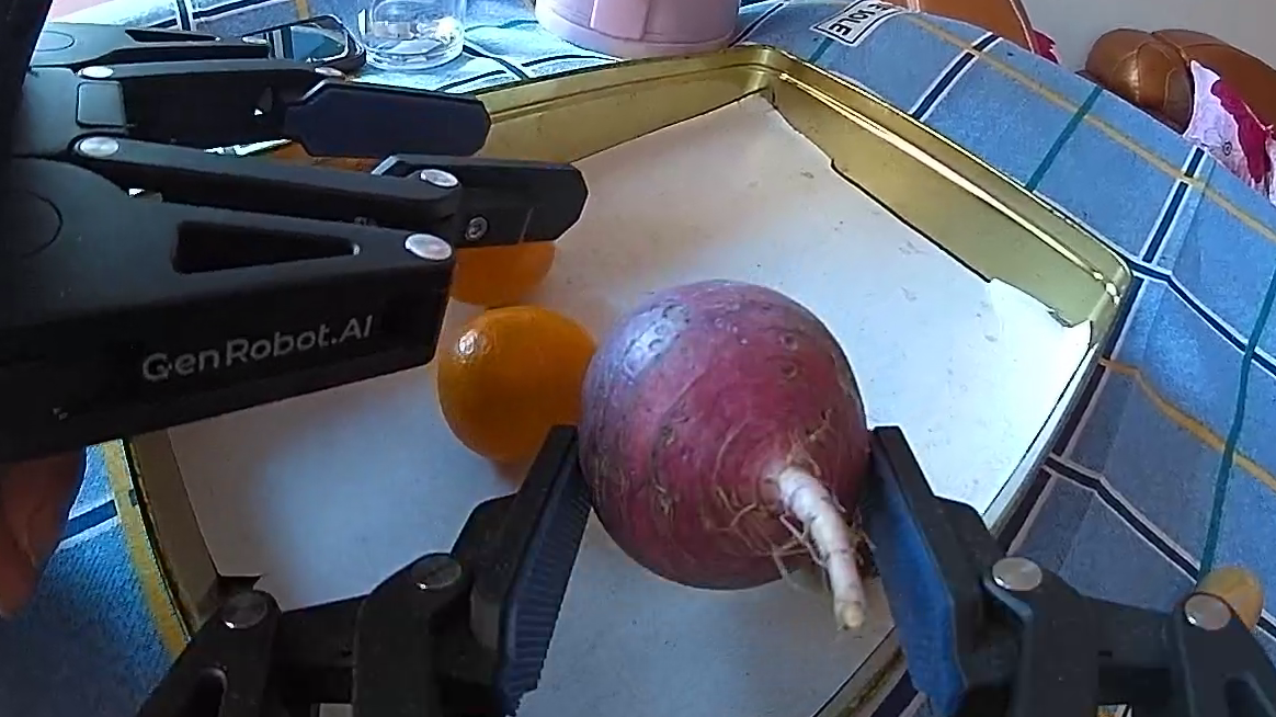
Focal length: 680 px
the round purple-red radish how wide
45 mm
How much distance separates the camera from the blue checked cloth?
237 mm
